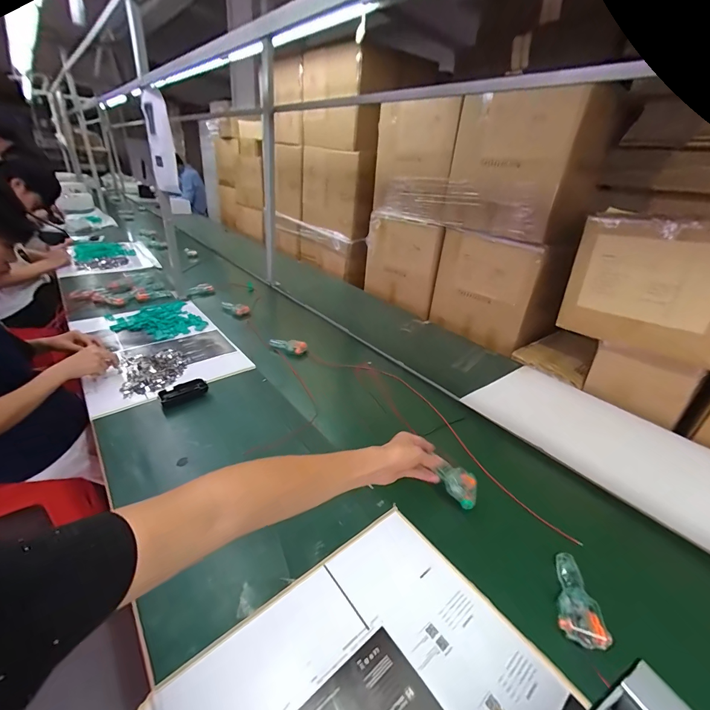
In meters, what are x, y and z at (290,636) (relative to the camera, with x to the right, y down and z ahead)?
(-0.084, 0.367, 0.444)

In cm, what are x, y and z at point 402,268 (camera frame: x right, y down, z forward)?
(23.8, -42.7, 169.1)

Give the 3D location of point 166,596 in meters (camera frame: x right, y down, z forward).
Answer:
(-0.251, 0.322, 0.454)

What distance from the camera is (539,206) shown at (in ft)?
4.035

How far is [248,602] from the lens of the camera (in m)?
0.474

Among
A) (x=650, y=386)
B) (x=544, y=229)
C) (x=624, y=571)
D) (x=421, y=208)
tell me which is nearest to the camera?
(x=624, y=571)

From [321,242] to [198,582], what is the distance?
6.474ft

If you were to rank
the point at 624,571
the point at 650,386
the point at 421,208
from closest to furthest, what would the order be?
the point at 624,571, the point at 650,386, the point at 421,208

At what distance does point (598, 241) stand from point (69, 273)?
2079mm

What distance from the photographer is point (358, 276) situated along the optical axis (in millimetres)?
2047

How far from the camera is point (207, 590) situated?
472 mm

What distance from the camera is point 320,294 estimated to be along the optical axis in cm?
193.3

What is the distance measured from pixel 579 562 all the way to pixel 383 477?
1.498 feet

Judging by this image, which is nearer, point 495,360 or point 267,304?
point 495,360

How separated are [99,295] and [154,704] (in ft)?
4.376

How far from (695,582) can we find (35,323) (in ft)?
7.838

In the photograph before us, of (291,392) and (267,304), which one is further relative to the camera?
(267,304)

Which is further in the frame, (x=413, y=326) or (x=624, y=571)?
(x=413, y=326)

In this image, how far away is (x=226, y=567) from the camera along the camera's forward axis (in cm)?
49.2

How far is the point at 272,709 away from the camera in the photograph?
1.268 feet

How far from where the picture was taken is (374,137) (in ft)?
5.438

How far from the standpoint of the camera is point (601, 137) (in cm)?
117.8

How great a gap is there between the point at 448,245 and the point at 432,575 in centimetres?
133.5
